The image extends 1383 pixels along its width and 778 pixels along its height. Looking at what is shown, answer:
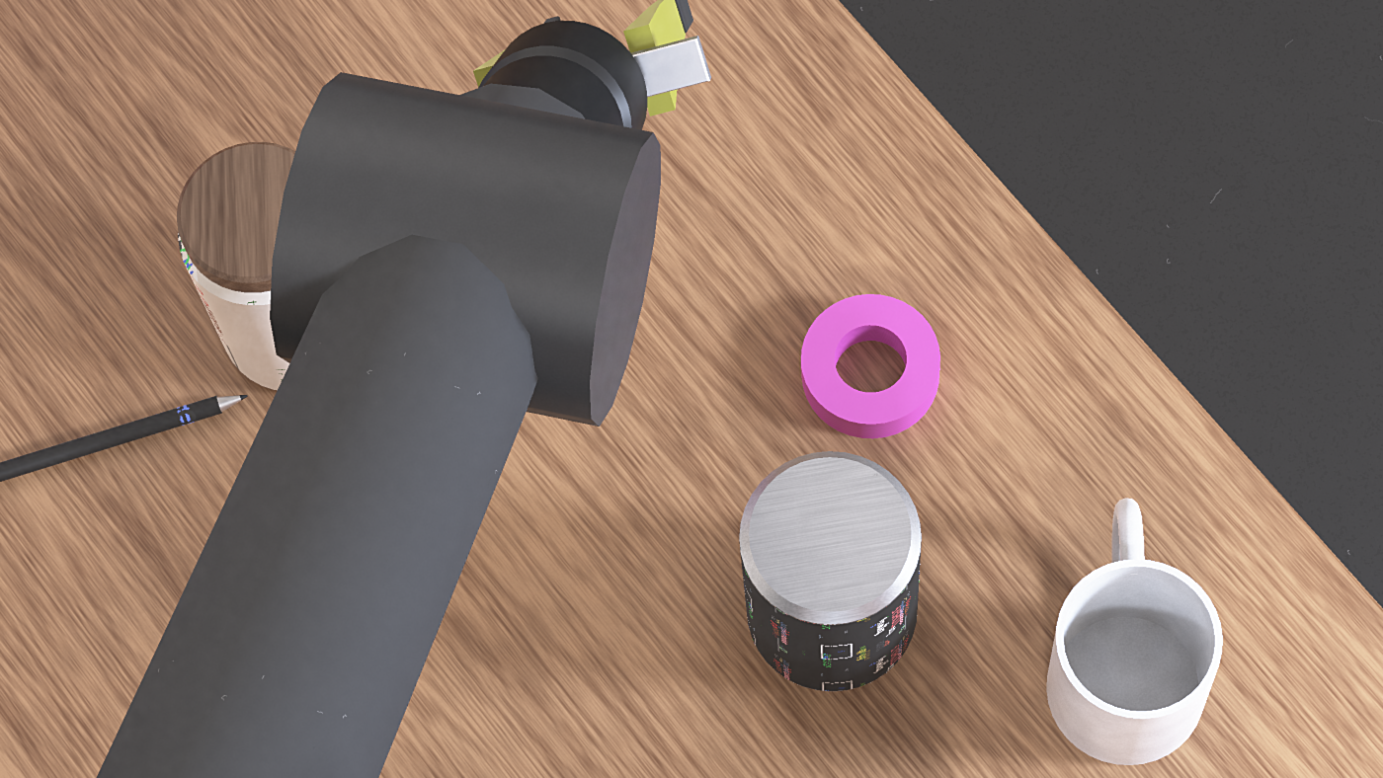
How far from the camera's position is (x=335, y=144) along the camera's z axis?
1.127 m

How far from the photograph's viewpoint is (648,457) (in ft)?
5.040

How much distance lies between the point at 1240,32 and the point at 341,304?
1.384 meters

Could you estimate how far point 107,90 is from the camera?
1611 millimetres

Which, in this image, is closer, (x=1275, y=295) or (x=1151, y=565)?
(x=1151, y=565)

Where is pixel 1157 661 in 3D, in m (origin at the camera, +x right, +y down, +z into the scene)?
(0.200, 0.117, 1.489)

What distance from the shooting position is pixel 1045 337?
1.548 meters

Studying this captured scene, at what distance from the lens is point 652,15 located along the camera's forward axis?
4.466 feet

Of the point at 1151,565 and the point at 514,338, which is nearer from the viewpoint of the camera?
the point at 514,338

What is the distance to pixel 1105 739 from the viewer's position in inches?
56.90

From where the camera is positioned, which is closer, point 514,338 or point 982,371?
point 514,338

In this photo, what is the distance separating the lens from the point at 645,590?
151.5cm

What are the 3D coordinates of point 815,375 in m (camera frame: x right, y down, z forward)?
(0.055, -0.006, 1.526)

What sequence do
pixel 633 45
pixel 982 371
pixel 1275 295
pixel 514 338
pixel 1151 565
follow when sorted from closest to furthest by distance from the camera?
1. pixel 514 338
2. pixel 633 45
3. pixel 1151 565
4. pixel 982 371
5. pixel 1275 295

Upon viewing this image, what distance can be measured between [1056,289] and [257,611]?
0.621 m

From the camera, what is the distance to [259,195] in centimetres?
144.6

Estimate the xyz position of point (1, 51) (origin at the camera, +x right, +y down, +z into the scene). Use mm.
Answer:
(-323, -158, 1621)

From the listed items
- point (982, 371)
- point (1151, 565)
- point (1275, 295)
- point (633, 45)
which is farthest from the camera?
point (1275, 295)

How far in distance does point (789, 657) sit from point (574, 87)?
0.307 metres

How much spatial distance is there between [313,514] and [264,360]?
0.480 meters

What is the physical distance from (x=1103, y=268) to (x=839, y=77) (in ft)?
2.496

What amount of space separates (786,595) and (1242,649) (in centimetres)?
22.4

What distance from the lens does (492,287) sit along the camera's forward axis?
1.112 metres
